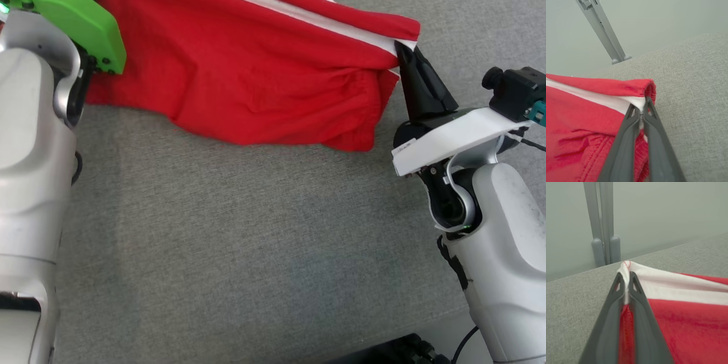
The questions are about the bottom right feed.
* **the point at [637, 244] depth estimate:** 52.4 cm
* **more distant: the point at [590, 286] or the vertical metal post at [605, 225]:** the vertical metal post at [605, 225]
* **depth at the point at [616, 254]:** 49.6 cm
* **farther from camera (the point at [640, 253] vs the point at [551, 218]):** the point at [640, 253]
